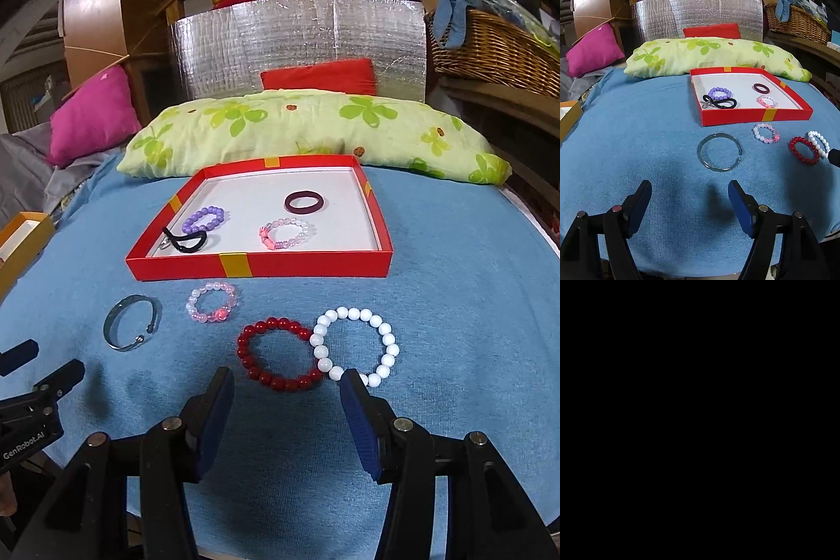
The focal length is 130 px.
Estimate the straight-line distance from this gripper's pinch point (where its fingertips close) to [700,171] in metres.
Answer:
0.04

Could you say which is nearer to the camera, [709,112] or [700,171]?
[700,171]

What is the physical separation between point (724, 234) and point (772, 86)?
15.89 inches

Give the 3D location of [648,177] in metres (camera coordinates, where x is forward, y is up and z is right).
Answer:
(0.167, -0.052, -0.070)

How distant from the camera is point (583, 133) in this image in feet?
0.82

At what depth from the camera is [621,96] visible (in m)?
0.37

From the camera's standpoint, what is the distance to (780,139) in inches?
7.76

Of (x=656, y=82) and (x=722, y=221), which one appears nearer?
(x=722, y=221)

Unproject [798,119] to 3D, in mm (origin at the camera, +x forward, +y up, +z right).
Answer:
(230, 49, 218)

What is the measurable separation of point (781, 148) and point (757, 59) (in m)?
0.38

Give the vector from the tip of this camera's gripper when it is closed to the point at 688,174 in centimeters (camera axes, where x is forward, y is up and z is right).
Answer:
(4.1, -0.3, -0.4)

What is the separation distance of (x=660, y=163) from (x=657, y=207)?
2.52 inches

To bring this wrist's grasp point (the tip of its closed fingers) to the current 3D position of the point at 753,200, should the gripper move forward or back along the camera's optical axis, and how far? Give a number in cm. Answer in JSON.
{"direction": "back", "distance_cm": 4.7}

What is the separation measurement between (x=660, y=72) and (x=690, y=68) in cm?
11.0

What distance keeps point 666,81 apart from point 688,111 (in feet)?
0.69

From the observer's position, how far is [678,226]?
0.422 ft

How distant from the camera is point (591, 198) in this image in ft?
0.47

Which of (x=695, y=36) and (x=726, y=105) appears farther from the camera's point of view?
(x=695, y=36)

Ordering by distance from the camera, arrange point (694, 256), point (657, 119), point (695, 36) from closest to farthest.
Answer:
point (694, 256) < point (657, 119) < point (695, 36)

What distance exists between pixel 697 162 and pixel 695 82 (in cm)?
27.2

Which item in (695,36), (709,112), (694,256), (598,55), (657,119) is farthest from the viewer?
(695,36)

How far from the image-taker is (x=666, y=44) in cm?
40.9

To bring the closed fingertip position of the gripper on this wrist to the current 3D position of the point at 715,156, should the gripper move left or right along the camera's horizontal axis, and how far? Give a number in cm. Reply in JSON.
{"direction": "right", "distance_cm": 3.3}

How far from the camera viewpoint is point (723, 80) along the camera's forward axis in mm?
360

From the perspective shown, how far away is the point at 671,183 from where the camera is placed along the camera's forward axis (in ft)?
0.53

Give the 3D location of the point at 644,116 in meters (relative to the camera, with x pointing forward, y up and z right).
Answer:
(0.264, 0.053, -0.118)

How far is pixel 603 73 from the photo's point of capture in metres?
0.51
